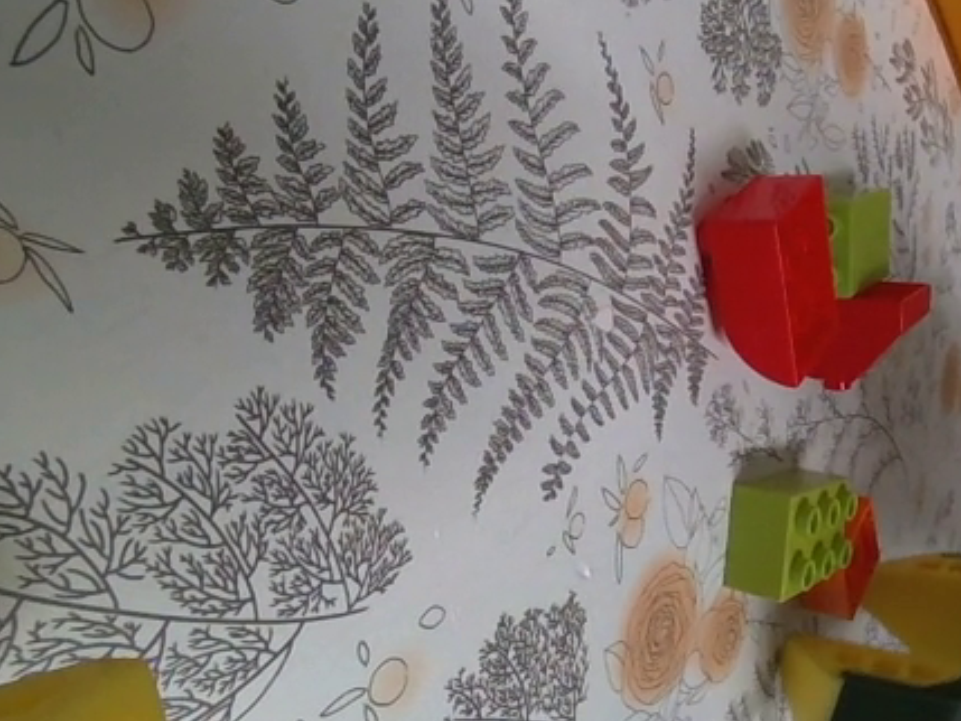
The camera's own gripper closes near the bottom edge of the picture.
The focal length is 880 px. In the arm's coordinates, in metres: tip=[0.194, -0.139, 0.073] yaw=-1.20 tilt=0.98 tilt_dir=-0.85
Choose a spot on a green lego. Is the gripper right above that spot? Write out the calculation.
Green lego: at (794, 536)
Where the gripper would land: (248, 569)
Error right in the picture ≈ 0.164 m
Error up in the picture ≈ -0.040 m (as if seen from straight overhead; perspective puts the point's pixel above the landing spot)
Picture right, in the arm's axes = (cos(yaw), sin(yaw)) = (cos(-1.20), sin(-1.20)) = (0.362, -0.932)
Picture up, in the arm's axes = (-sin(yaw), cos(yaw)) = (0.932, 0.362)
Move = error right · picture right + error up · picture up = 0.164 · (0.362, -0.932) + (-0.040) · (0.932, 0.362) = (0.022, -0.167) m
New position = tip + move = (0.194, -0.139) + (0.022, -0.167) = (0.216, -0.306) m
Length of the move = √(0.022² + (-0.167)²) = 0.168 m
Lined up (within 0.02 m)? 0.168 ≥ 0.02, so no
